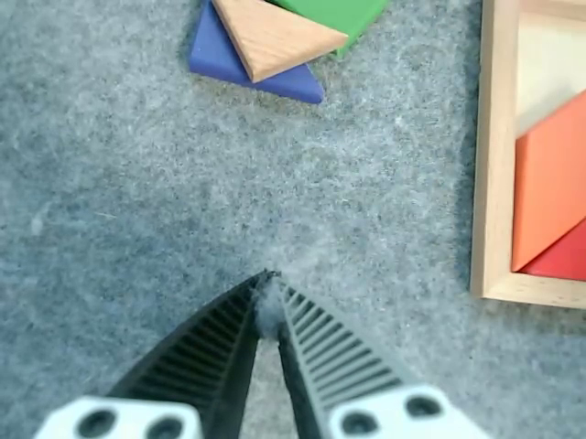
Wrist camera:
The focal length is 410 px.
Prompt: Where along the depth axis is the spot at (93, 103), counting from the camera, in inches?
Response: 5.6 inches

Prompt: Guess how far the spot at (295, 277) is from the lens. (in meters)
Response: 0.140 meters

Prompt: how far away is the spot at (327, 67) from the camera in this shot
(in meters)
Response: 0.151 meters

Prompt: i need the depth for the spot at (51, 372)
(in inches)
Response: 5.1 inches

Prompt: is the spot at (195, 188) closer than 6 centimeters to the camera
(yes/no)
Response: no

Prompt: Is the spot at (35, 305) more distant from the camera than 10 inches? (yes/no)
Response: no

